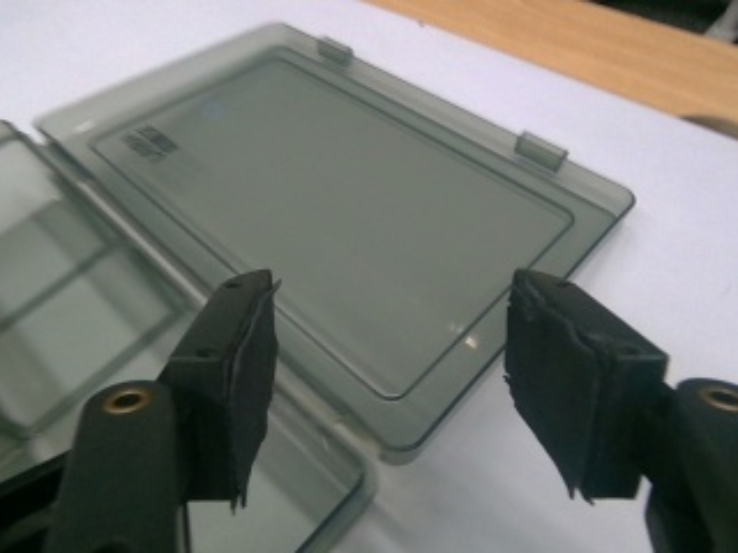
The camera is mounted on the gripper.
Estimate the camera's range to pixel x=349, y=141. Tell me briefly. 22.7 centimeters, roughly.
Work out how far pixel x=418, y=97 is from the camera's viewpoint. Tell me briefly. About 24.1 centimeters.
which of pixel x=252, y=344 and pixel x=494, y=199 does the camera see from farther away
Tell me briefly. Pixel x=494, y=199 is farther.
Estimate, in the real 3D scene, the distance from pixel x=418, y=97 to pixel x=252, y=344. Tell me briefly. 19.2 centimeters
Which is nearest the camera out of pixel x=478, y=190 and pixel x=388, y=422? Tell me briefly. Pixel x=388, y=422 is the nearer one.
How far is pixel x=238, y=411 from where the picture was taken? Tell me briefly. It's 7.1 centimeters away.
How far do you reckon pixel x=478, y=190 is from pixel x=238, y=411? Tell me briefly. Just about 16.0 centimeters.
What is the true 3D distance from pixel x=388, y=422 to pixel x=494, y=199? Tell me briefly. I get 10.1 centimeters.
